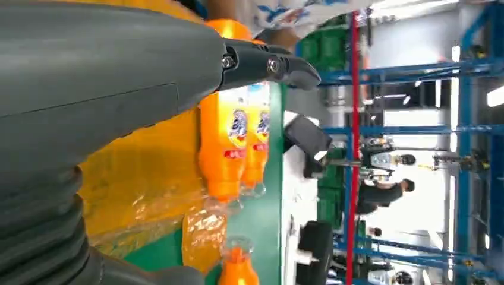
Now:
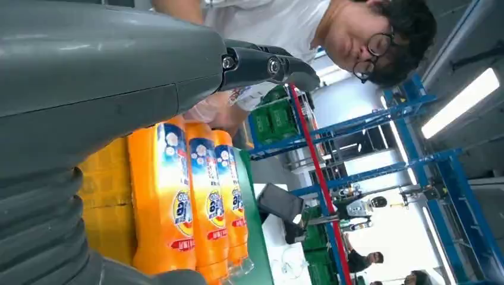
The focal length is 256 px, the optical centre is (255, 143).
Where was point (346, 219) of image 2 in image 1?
[367, 167]
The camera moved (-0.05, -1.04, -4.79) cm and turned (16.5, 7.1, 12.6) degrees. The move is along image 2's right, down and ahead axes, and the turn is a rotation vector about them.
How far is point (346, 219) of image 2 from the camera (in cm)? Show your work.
Same point in image 1: (367, 167)
Lens distortion: small
Corrected for the turn = (367, 167) rotated by (-16.5, -7.1, -12.6) degrees = (347, 219)
Parallax in x = 347 - 346 = 1 px, too small to triangulate
Estimated depth ~ 430.9 cm
